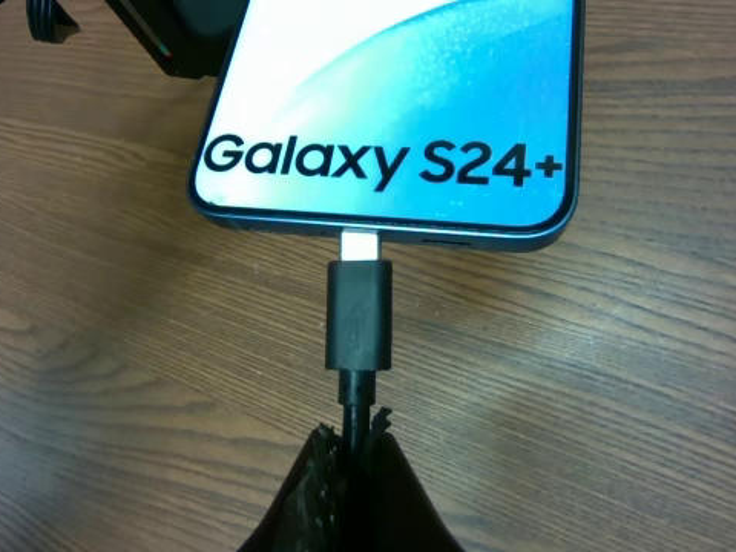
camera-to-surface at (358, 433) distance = 8.5 centimeters.
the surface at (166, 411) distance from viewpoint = 33.6 centimeters.
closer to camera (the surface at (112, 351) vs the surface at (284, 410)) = The surface at (284, 410).
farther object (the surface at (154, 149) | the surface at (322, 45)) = The surface at (154, 149).
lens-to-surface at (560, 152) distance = 8.9 centimeters.
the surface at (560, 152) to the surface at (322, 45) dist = 5.4 centimeters.
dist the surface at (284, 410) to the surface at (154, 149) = 23.3 centimeters.
